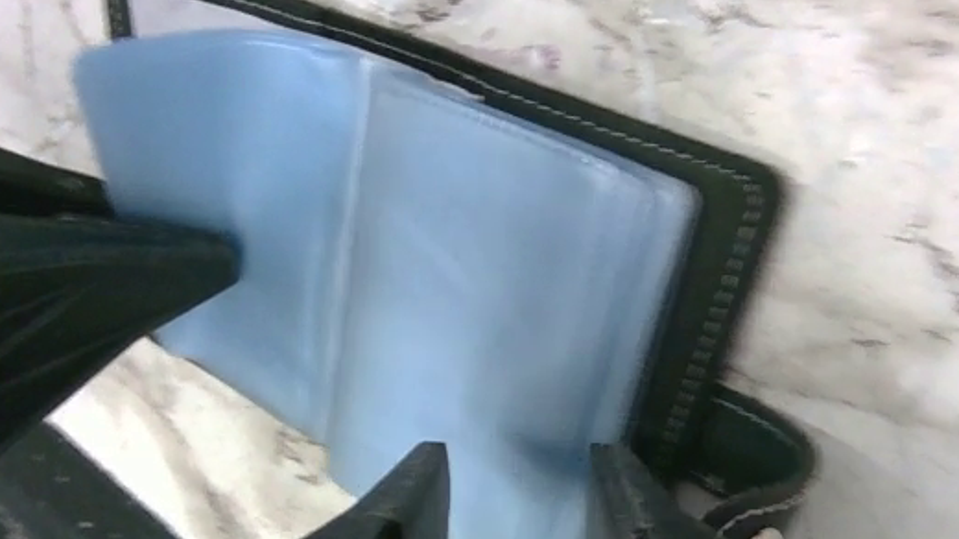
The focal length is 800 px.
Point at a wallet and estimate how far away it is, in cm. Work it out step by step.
Location: (504, 349)
Edges: (107, 176), (800, 430)
Apparent span = √((800 - 107)² + (430 - 176)²) = 738 px
Actual span ≈ 15.3 cm
Depth = focal length × actual span / apparent span = 800 × 15.3 / 738 = 16.6 cm
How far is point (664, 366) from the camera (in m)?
0.145
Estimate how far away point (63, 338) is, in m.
0.168
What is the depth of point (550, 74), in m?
0.146
